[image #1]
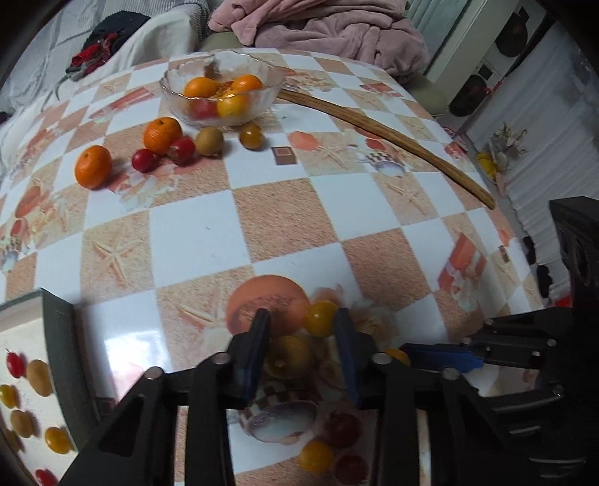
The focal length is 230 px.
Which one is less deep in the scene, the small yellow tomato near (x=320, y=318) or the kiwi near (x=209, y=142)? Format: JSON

{"result": "small yellow tomato"}

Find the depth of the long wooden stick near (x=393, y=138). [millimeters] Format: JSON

{"result_mm": 242}

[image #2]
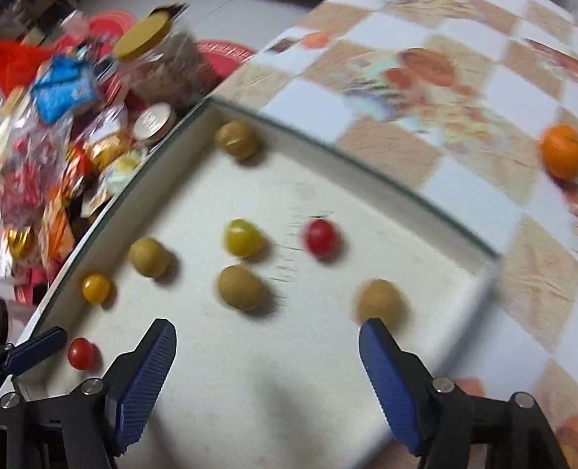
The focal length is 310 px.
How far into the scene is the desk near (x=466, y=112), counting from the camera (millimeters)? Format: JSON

{"result_mm": 188}

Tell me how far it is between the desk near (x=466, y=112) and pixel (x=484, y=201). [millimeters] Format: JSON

{"result_mm": 72}

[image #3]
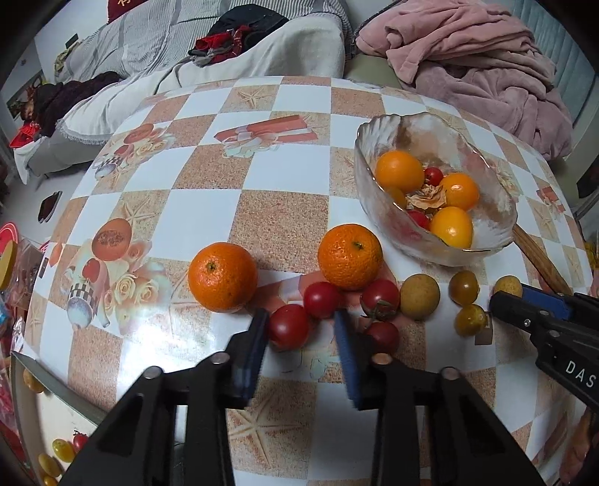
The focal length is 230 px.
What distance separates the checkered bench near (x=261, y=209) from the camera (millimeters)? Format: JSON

{"result_mm": 161}

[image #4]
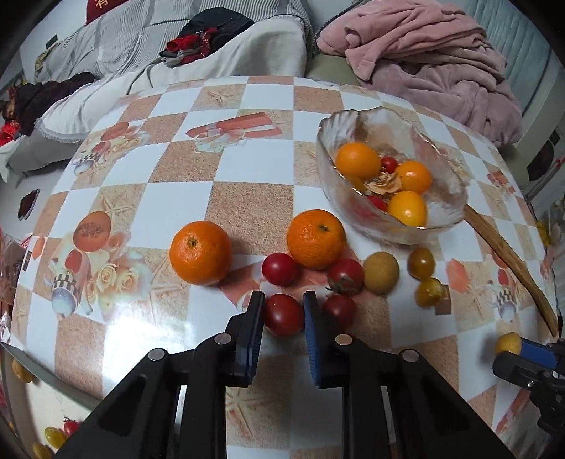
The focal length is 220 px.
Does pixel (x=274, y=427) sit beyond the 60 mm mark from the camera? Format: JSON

{"result": true}

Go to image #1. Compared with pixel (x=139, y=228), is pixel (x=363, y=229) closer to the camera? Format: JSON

{"result": false}

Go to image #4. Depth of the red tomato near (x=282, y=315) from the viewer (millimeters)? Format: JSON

{"result_mm": 106}

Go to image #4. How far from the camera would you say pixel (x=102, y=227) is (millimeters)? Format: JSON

{"result_mm": 147}

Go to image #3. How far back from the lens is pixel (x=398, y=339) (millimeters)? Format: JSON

{"result_mm": 110}

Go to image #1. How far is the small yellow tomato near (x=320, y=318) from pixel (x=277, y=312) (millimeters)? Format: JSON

{"result_mm": 28}

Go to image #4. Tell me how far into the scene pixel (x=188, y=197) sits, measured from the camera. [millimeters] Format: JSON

{"result_mm": 165}

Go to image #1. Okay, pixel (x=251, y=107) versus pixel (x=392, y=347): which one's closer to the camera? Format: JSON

{"result": "pixel (x=392, y=347)"}

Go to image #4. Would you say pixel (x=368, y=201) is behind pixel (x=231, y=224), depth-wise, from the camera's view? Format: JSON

{"result": false}

